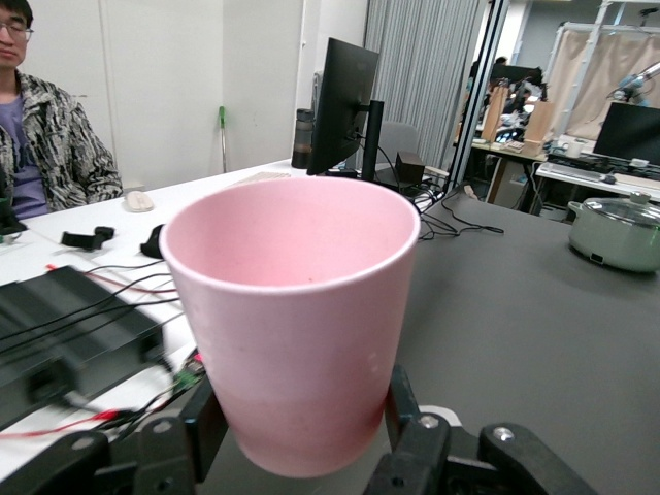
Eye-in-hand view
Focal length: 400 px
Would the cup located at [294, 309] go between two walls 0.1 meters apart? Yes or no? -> Yes
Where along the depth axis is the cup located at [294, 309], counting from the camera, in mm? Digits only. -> 85
